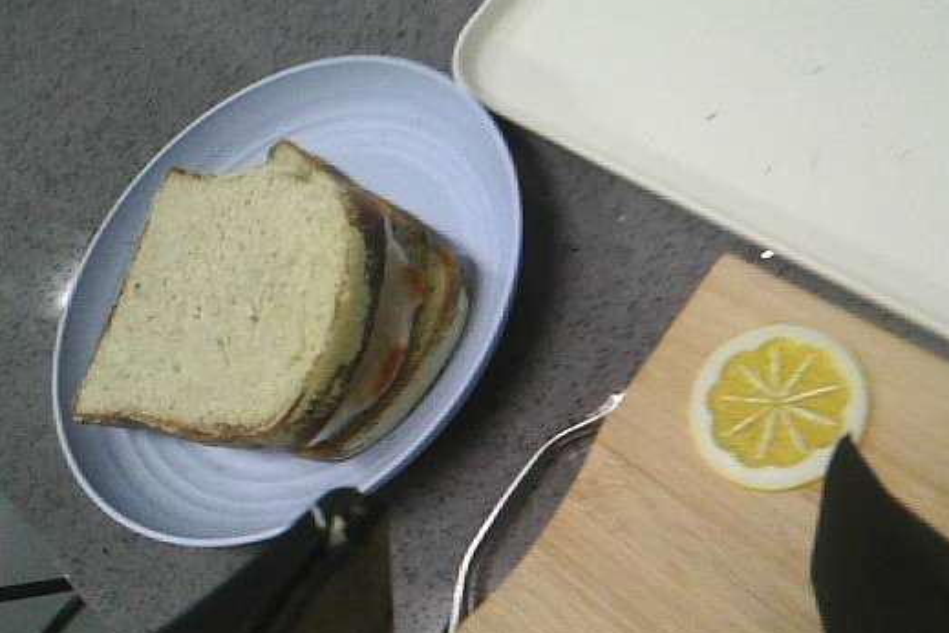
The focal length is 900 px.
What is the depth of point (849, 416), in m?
0.291
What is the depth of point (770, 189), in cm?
35.3
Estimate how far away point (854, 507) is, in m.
0.101
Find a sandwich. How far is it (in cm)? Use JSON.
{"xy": [287, 317], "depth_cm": 32.3}
